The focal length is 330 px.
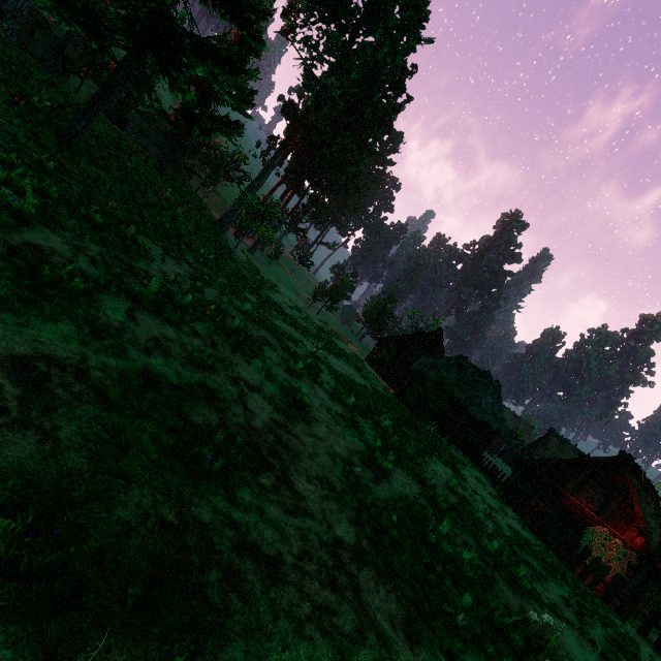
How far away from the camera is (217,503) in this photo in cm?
401

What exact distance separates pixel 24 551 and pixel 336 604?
3.33m

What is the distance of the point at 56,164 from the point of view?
11047 millimetres

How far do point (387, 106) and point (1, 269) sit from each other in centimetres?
4724

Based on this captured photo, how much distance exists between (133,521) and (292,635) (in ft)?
6.04

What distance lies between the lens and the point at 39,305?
198 inches

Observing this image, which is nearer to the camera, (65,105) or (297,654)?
(297,654)

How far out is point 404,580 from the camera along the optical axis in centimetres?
553

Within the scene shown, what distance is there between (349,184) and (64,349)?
4432cm

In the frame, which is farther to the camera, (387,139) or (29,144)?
(387,139)

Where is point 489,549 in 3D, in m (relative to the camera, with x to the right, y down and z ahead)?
(4.36, 6.03, 9.09)

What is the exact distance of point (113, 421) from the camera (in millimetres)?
3982

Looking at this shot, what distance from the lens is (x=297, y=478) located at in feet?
19.7

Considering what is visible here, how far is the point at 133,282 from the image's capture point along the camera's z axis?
26.4 feet

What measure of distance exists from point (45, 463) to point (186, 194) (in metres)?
28.9

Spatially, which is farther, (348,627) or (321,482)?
(321,482)

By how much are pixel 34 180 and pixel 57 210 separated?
44.2 inches

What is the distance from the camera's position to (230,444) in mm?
5094

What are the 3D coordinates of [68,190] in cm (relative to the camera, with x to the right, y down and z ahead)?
(-845, -452, 1067)

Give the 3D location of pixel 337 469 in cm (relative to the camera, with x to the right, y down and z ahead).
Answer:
(15, 317, 755)

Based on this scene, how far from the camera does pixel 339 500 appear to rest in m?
6.40

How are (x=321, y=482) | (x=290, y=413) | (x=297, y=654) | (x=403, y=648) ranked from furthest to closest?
(x=290, y=413) → (x=321, y=482) → (x=403, y=648) → (x=297, y=654)

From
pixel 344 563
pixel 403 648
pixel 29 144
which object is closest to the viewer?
pixel 403 648
